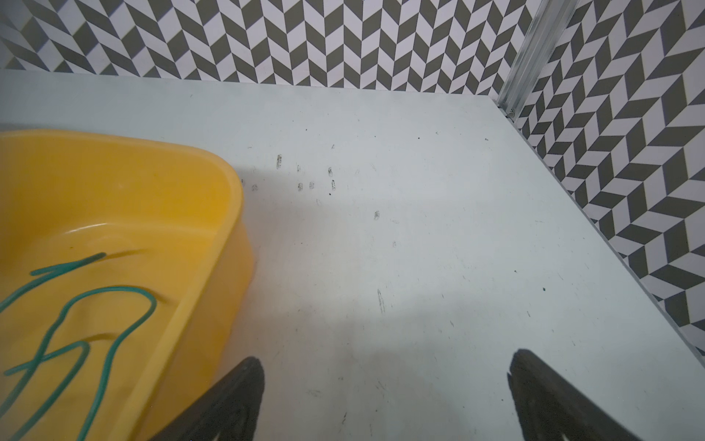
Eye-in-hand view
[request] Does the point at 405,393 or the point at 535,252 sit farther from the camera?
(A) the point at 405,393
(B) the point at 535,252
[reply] (B)
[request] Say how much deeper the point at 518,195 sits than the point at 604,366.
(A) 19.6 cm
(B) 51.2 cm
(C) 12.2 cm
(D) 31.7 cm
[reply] (C)
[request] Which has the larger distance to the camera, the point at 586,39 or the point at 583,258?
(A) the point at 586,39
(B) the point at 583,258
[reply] (A)
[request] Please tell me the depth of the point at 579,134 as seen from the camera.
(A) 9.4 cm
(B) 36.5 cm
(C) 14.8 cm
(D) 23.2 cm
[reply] (B)
